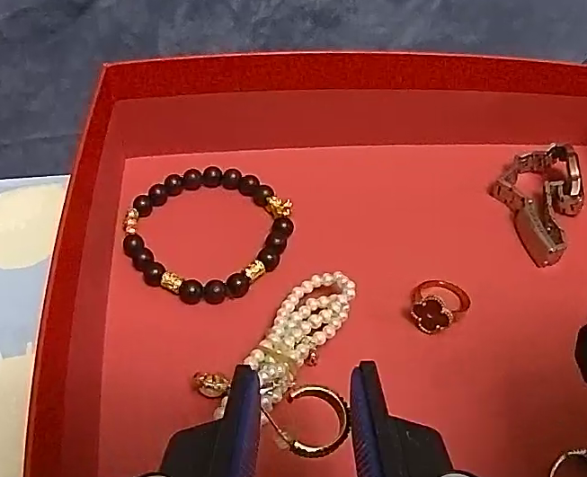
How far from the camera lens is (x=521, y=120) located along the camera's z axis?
246mm

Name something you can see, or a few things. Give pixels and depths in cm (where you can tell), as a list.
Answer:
- dark bead bracelet (208, 234)
- ring (437, 305)
- watch (541, 200): 22.9 cm
- gold hoop earring (315, 422)
- red tray (62, 271): 14.4 cm
- pearl bracelet (306, 320)

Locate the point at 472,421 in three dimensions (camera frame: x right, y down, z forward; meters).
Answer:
(0.058, 0.059, 0.167)

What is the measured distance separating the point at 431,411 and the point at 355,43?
0.509m

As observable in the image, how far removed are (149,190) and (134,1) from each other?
0.438 meters

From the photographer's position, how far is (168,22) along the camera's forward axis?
57.9 cm

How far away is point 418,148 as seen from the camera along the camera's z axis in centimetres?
25.0

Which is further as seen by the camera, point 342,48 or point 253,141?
point 342,48

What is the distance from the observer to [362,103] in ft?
0.763

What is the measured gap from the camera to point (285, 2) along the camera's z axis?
0.572m

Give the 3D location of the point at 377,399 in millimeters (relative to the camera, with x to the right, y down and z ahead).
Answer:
(16, 31, 104)

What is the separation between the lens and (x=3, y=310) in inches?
7.30

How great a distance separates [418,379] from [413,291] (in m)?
0.035

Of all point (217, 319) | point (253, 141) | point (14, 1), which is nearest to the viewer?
point (217, 319)

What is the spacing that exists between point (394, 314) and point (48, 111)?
596 mm

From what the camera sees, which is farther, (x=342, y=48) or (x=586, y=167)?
(x=342, y=48)

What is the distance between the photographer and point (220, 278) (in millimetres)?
199

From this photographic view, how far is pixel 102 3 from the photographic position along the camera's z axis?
562 millimetres
